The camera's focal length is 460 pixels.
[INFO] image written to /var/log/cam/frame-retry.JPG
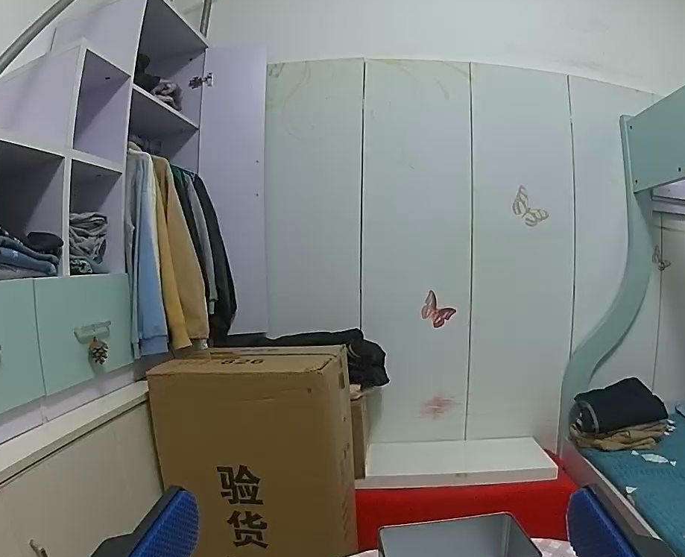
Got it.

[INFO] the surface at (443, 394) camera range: 5 ft
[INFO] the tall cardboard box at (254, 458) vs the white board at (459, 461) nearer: the tall cardboard box
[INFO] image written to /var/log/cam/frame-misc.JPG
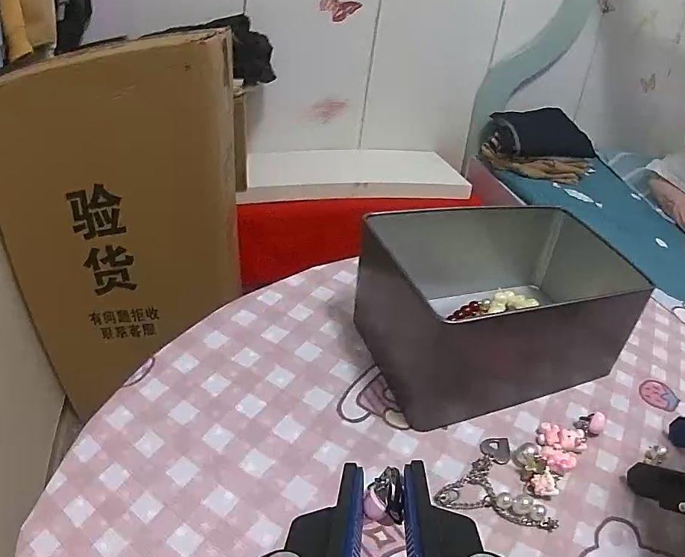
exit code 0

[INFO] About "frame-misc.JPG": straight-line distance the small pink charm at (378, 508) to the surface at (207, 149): 2 ft
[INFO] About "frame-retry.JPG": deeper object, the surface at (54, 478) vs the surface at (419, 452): the surface at (419, 452)
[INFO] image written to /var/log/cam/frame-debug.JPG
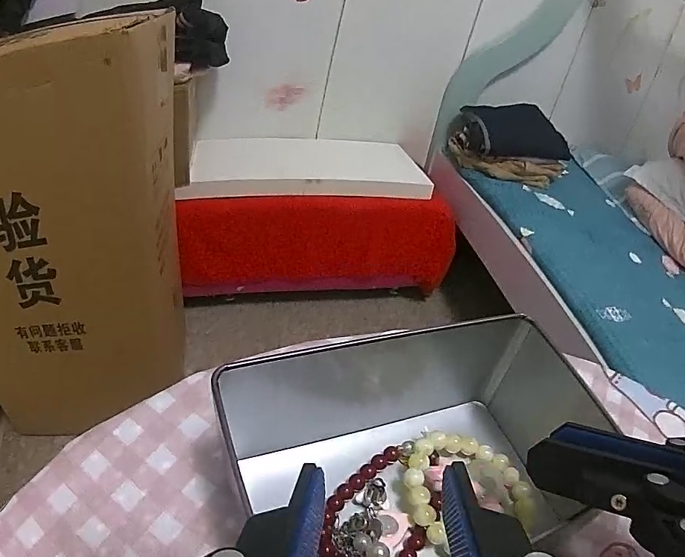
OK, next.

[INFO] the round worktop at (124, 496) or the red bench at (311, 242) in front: the round worktop
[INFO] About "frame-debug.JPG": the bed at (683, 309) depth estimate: 3 ft
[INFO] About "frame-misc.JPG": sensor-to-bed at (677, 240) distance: 4 ft
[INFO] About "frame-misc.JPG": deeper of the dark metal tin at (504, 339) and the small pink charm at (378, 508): the dark metal tin
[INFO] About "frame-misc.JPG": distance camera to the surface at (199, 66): 2 ft
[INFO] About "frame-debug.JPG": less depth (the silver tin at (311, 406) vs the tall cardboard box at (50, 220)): the silver tin
